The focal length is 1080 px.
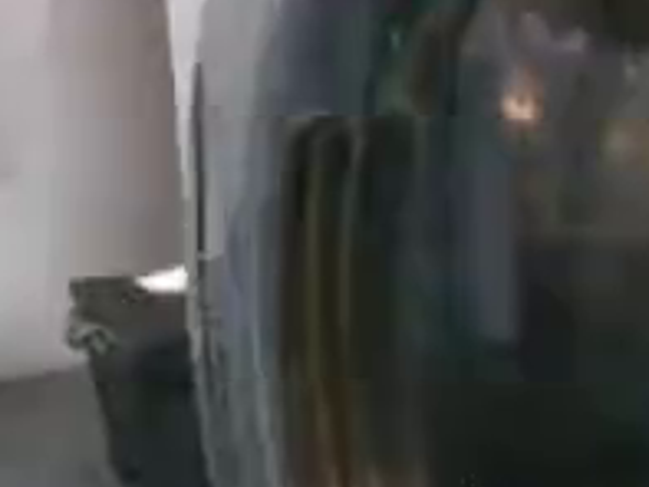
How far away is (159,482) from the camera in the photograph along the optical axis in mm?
1693

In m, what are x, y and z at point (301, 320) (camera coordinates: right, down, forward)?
(-0.010, 0.028, 0.391)

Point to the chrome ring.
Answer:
[324,370]

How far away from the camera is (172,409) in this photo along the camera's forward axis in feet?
5.403

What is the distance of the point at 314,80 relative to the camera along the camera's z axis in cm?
36.6

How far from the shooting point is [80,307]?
1.722m

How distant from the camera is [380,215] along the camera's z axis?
1.286 feet

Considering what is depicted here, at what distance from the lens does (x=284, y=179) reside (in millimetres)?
377

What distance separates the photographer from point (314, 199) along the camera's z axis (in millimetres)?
380

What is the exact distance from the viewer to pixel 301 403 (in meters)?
0.397
